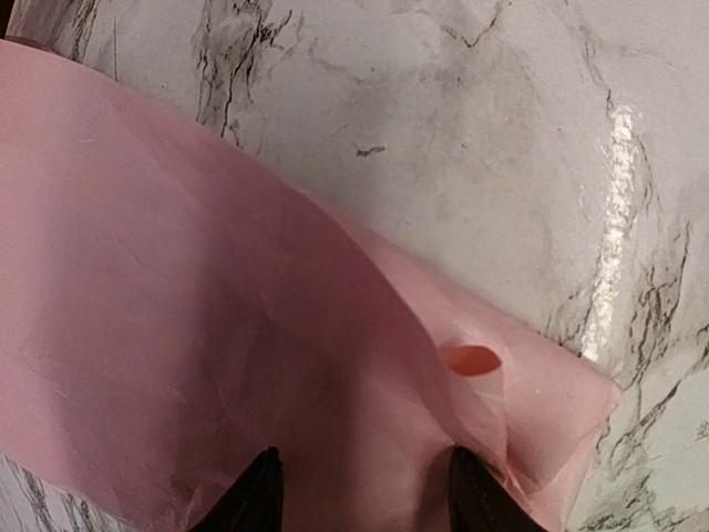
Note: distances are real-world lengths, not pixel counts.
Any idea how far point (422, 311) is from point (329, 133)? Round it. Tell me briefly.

Just about 6 centimetres.

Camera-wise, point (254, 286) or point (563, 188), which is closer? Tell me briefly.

That would be point (563, 188).

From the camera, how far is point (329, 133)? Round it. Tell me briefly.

The depth is 10 centimetres.

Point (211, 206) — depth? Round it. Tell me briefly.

11 centimetres, roughly.

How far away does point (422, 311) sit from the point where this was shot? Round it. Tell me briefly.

Approximately 9 centimetres.

